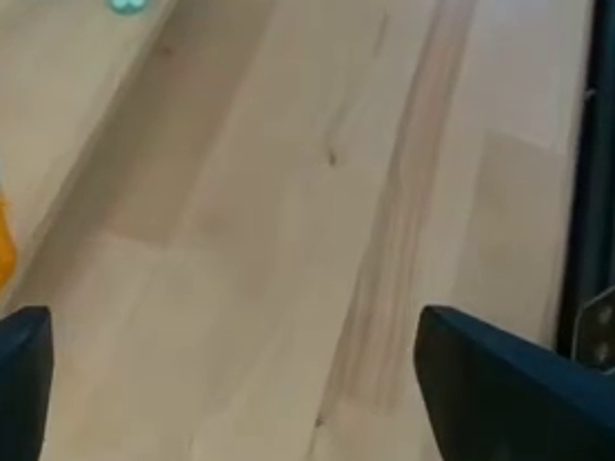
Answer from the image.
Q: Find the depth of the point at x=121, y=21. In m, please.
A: roughly 0.374 m
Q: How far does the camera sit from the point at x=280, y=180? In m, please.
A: roughly 0.391 m
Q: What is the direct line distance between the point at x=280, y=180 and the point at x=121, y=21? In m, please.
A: roughly 0.122 m
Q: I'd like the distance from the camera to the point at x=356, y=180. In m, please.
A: roughly 0.400 m
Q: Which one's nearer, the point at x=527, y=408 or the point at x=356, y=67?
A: the point at x=527, y=408
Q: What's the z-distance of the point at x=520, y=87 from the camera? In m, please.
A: roughly 0.458 m
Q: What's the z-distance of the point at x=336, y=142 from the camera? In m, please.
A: roughly 0.412 m
